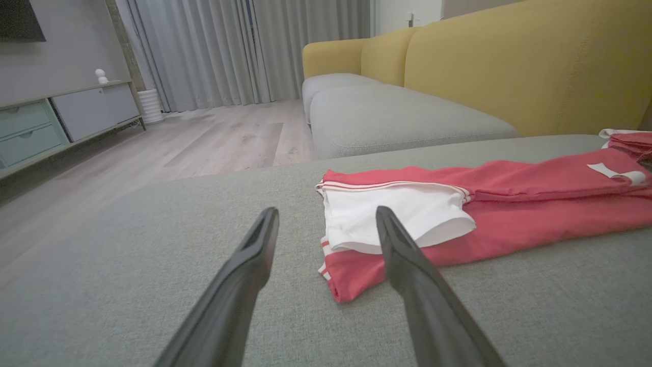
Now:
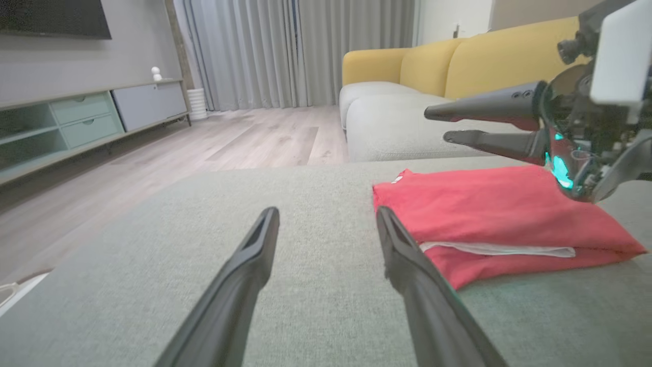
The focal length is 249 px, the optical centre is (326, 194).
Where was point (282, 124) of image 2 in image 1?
[245, 122]
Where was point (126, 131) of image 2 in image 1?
[72, 142]
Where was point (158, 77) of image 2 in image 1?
[103, 80]
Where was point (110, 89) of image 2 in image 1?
[48, 97]
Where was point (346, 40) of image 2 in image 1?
[304, 32]
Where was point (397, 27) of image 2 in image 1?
[354, 18]
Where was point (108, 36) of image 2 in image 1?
[41, 38]
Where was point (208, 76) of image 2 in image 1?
[160, 75]
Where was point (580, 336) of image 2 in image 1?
[542, 329]
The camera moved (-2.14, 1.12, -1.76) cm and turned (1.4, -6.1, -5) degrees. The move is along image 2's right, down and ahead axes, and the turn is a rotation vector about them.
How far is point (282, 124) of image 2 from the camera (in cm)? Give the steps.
Same point in image 1: (245, 122)
Lens distortion: small
Corrected for the turn = (245, 122) rotated by (-1.4, 6.1, 5) degrees = (280, 125)
Parallax in x = 280 - 282 = -2 px, too small to triangulate
Estimated depth ~ 257.7 cm
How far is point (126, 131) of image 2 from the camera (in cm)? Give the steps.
Same point in image 1: (72, 142)
Lens distortion: too large to triangulate
Estimated depth ~ 188.5 cm
